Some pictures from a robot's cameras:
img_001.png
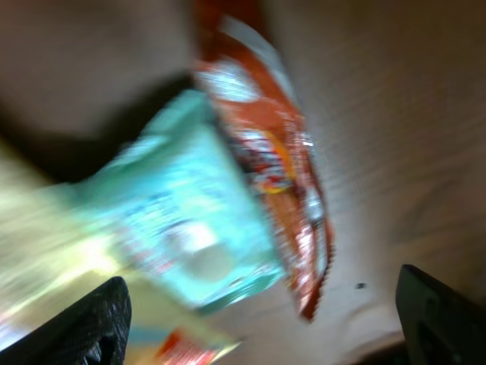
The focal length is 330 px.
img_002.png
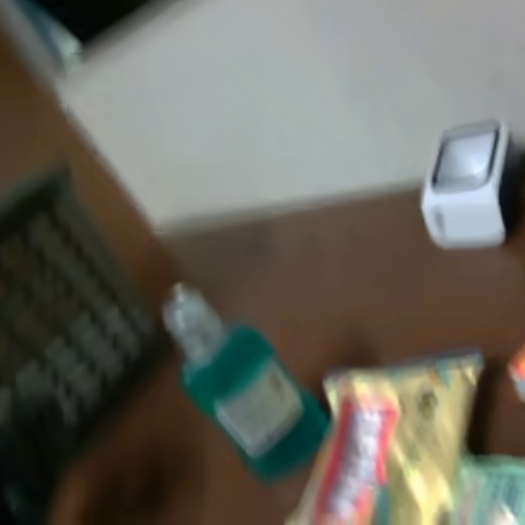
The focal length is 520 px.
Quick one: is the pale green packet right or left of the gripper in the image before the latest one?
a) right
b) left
b)
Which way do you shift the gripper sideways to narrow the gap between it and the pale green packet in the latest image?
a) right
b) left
a)
